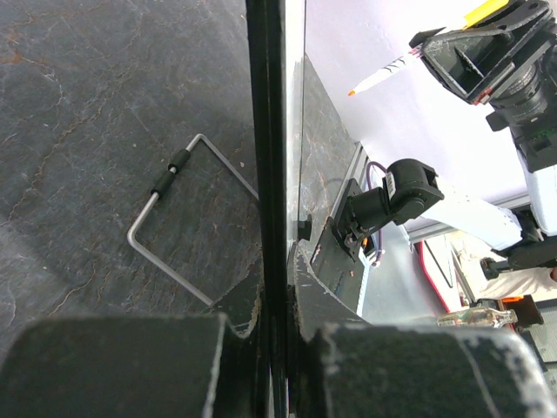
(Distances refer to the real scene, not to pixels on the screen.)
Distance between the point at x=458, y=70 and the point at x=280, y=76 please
I get 13.8 inches.
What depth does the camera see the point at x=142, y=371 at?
1.2 inches.
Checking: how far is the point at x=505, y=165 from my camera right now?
Its depth is about 30.3 inches.
